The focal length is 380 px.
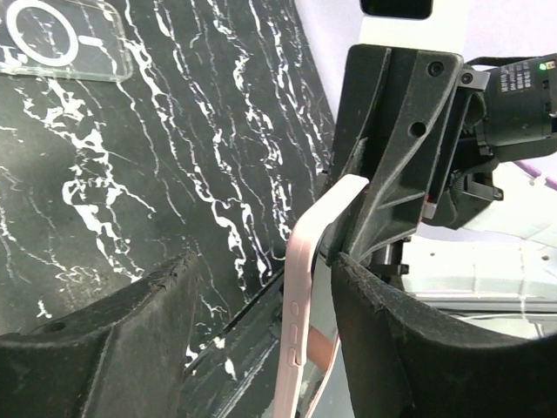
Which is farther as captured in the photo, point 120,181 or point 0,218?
point 120,181

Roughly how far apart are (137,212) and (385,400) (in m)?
0.327

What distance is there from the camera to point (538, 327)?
741 millimetres

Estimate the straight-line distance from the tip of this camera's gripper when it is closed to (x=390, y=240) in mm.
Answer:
95

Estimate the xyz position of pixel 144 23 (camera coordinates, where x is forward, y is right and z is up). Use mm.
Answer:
(403, -145, 201)

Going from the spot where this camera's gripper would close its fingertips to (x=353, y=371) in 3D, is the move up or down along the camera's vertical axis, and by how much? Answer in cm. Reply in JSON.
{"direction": "down", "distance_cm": 2.8}

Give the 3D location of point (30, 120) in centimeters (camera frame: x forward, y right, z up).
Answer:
(29.7, -20.1, 7.1)

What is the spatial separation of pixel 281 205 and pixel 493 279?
0.287 meters

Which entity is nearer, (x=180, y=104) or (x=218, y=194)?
(x=180, y=104)

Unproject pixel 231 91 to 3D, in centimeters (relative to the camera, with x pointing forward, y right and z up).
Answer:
(50.2, -6.4, 15.7)

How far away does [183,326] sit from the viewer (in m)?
0.122

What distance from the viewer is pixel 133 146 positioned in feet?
1.214

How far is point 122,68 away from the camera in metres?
0.372

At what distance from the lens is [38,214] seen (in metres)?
0.291

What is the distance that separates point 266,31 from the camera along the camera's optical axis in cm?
59.5

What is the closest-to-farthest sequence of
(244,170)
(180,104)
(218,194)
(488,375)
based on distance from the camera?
(488,375)
(180,104)
(218,194)
(244,170)

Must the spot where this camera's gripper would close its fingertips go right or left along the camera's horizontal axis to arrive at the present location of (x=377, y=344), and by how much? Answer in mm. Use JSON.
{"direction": "right", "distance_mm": 29}

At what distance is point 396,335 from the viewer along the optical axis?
74mm

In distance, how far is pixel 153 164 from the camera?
386 mm

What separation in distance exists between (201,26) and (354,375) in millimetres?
476

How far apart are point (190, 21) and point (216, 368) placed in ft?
1.355

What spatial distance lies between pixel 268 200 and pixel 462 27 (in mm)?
360

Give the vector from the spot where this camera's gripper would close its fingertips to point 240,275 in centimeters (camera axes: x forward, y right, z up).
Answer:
(31.8, -4.1, -6.4)

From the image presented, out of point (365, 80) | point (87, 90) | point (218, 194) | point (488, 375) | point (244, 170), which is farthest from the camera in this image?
point (244, 170)

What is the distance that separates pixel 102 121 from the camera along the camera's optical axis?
0.347m

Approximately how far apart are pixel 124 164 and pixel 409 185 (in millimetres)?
266

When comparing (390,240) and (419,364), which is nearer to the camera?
(419,364)
